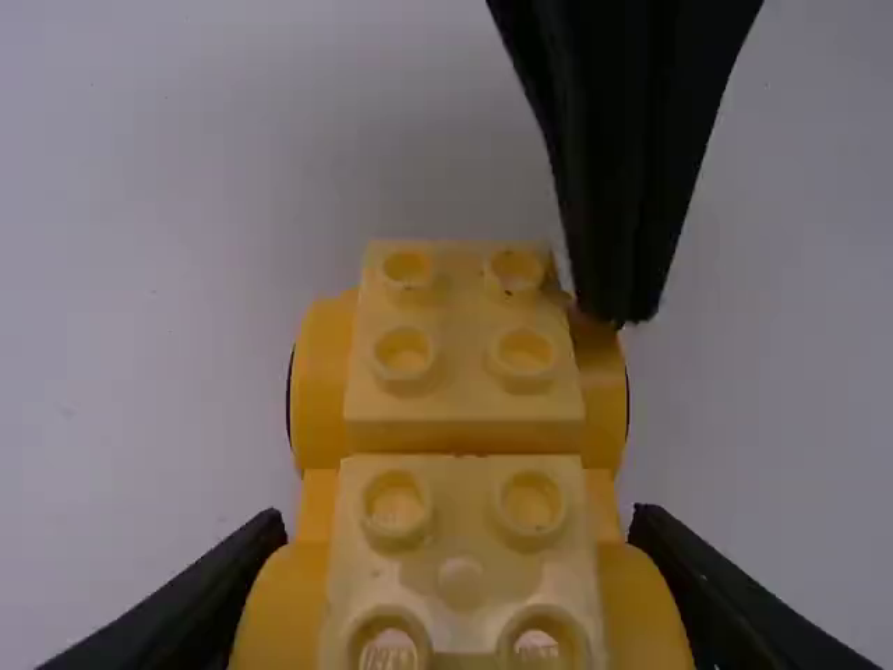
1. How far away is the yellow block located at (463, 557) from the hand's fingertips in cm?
3.0 cm
